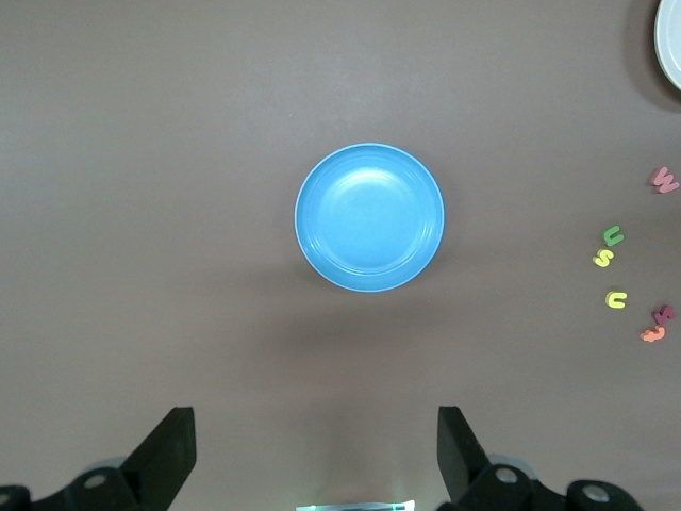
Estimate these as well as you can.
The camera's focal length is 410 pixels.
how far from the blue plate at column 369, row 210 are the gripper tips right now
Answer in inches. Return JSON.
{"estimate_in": 16.5}
